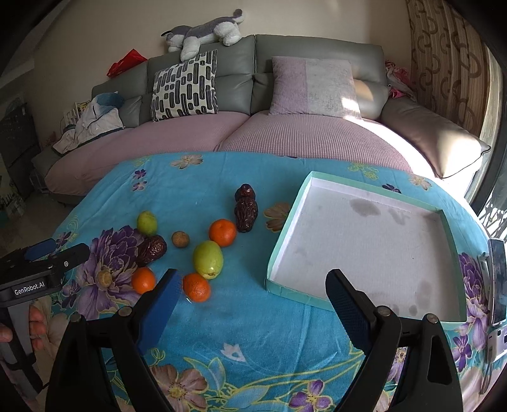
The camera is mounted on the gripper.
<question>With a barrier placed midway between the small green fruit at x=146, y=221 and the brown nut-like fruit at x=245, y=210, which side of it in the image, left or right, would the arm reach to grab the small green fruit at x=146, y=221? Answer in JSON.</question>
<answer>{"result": "left"}</answer>
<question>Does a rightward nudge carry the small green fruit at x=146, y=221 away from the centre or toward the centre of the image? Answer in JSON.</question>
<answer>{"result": "toward the centre"}</answer>
